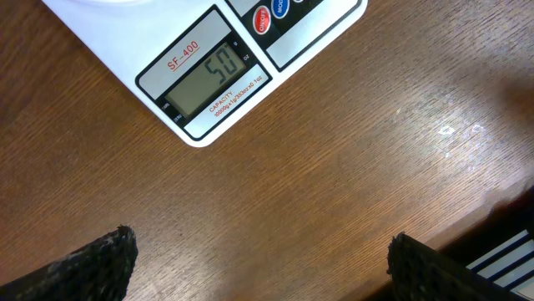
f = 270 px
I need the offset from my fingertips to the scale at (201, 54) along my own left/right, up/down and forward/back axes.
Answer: Go 40 millimeters to the left, 52 millimeters up and 105 millimeters forward.
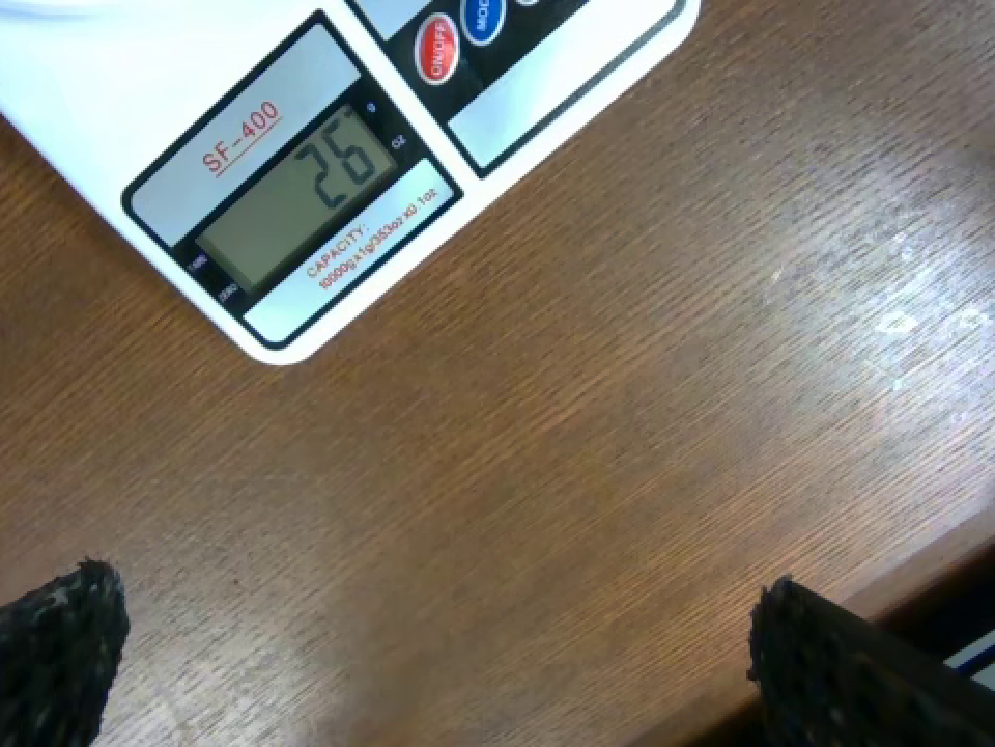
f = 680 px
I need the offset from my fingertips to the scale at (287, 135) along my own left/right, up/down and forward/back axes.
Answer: Go 40 millimeters to the left, 52 millimeters up and 104 millimeters forward.
